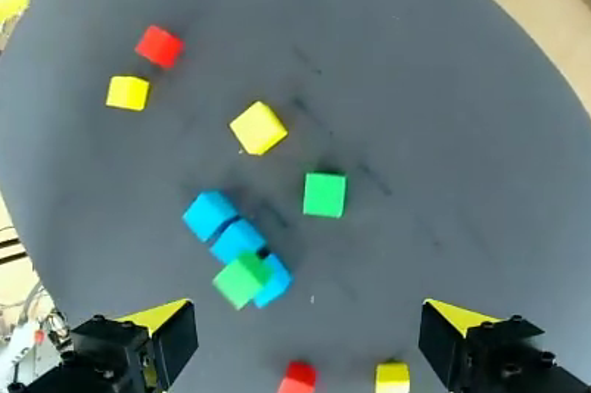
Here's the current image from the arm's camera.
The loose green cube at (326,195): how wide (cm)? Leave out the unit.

3.1

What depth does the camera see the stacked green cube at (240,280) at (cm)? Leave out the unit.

22.0

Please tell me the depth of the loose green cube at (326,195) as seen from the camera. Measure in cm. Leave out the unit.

23.7

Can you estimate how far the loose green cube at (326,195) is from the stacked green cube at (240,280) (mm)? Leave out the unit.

91

